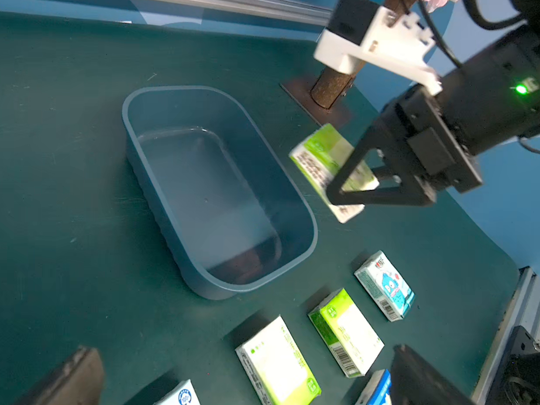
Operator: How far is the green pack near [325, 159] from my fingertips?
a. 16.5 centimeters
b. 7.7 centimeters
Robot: a.
